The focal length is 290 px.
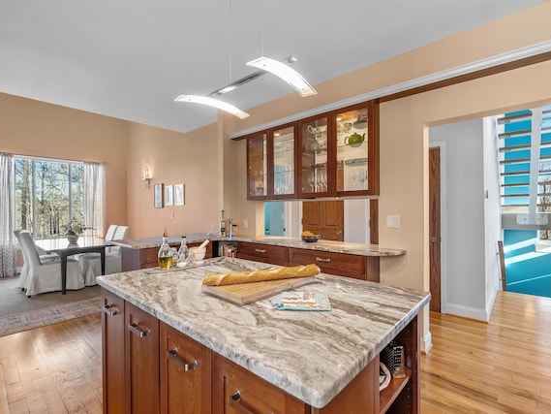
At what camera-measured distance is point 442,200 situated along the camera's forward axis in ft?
11.4

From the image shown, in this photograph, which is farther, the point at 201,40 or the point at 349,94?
the point at 349,94

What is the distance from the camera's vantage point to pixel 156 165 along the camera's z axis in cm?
635

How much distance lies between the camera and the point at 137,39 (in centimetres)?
235

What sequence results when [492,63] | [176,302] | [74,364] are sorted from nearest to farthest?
[176,302]
[492,63]
[74,364]

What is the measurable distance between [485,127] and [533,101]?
154cm

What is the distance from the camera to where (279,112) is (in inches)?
144

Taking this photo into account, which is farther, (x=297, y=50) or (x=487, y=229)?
(x=487, y=229)

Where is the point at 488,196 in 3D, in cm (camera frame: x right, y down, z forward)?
(268, -13, 350)

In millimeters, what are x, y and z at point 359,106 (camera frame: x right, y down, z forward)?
(834, -992, 2803)

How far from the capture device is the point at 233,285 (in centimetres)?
133

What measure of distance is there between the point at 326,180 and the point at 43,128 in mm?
6389

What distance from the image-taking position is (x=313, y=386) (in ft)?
2.04

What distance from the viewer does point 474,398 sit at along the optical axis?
6.16 ft

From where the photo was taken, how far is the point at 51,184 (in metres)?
6.45

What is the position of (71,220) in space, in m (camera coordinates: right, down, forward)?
(-4.56, 0.31, 6.63)

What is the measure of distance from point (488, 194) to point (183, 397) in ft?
13.0

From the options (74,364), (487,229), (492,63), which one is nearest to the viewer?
(492,63)

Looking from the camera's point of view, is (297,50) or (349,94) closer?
(297,50)

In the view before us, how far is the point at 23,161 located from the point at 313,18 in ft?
22.1

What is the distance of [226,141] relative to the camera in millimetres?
4157

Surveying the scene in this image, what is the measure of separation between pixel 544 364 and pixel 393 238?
1495 millimetres

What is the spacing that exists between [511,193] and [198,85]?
19.3 ft
